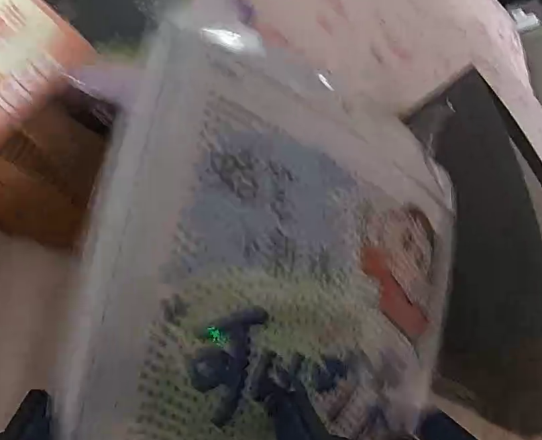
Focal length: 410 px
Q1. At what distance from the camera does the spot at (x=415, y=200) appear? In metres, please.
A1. 0.186 m

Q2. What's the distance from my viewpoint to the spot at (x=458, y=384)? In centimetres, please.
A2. 27.4 cm

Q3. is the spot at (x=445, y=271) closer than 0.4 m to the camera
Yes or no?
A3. yes

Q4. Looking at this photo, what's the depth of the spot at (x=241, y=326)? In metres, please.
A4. 0.115 m

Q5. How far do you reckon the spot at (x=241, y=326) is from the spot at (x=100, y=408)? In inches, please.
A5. 1.8 in

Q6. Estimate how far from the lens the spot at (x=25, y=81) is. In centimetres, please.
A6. 9.5 cm

